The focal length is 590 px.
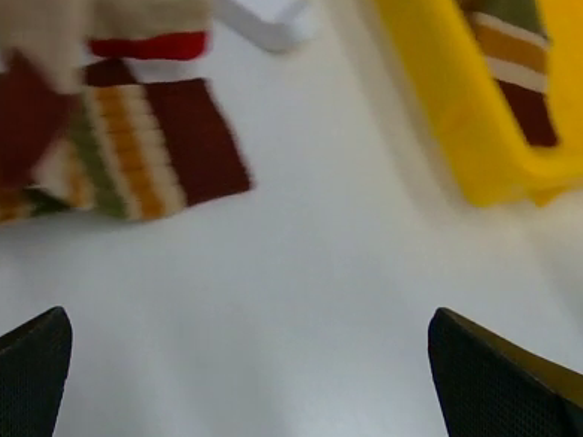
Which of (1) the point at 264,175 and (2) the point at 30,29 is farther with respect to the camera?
(1) the point at 264,175

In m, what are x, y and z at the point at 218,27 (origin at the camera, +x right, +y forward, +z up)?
(-0.045, 0.365, 0.117)

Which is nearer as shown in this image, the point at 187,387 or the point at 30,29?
the point at 30,29

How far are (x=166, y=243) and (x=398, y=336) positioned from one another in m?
0.127

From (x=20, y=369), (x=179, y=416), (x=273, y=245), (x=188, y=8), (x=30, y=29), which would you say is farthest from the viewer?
(x=273, y=245)

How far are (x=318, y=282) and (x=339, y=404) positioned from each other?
62mm

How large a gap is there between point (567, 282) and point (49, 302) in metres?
0.282

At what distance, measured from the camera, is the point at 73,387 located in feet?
0.809

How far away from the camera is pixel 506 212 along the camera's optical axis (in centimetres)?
35.5

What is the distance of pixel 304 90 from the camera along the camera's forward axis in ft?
1.180

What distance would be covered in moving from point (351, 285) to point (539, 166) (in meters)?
0.109

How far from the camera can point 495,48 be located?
14.33 inches

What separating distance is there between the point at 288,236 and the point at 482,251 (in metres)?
0.114

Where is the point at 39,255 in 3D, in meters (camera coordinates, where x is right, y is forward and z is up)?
(-0.119, 0.270, -0.018)

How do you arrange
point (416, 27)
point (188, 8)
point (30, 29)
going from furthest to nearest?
1. point (416, 27)
2. point (188, 8)
3. point (30, 29)

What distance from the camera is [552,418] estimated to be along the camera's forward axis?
90 mm

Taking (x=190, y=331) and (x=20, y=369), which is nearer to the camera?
(x=20, y=369)

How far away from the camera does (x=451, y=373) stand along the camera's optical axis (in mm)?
136

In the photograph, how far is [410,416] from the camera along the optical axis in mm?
281

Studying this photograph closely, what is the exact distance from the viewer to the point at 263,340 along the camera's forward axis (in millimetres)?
279

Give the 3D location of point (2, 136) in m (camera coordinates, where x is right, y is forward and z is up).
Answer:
(-0.090, 0.178, 0.025)

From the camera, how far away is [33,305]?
0.258 metres

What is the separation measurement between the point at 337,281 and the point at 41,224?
150 millimetres
